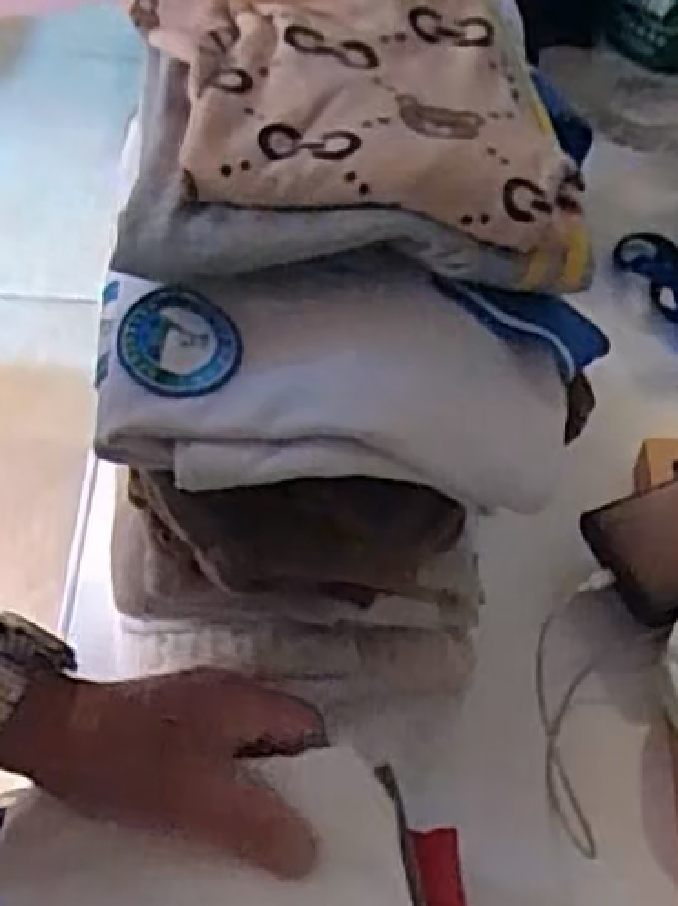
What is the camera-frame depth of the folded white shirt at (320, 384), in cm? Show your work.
Opposite edges: (95, 364), (589, 403)
Actual size across the view ≈ 21.7 cm
Apparent size = √((589 − 95)² + (403 − 364)²) = 496 px
Focal length ≈ 1150 px
Depth = focal length × actual size ÷ apparent size = 1150 × 21.7 ÷ 496 = 50.3 cm
